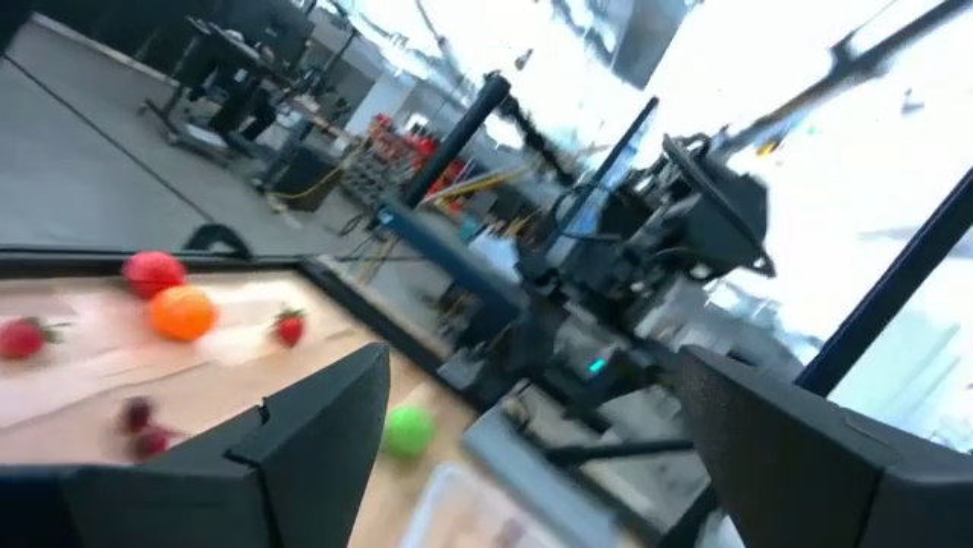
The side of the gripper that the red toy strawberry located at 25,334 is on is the left.
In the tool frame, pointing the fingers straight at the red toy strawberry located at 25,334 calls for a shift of 29.6 cm left and 7.8 cm down.
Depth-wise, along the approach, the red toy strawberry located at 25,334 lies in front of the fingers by 17.1 cm.
